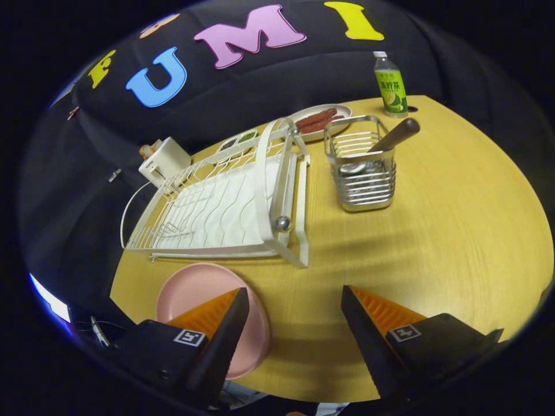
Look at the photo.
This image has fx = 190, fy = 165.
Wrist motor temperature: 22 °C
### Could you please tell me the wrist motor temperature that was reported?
The wrist motor temperature is 22 °C.

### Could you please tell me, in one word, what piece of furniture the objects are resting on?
Table

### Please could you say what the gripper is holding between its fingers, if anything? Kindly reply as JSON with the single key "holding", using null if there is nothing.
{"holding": null}

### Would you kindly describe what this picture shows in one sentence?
A wide-angle view past two gripper fingers shows a wooden table with a white wire rack, a pink plate, a metal utensil holder and a green-labelled bottle, with colourful letters on a dark backdrop behind.

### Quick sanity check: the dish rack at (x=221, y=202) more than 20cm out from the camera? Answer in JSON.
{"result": true}

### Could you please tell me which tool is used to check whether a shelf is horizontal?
A spirit level

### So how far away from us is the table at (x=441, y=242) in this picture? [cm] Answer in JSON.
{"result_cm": 14.6}

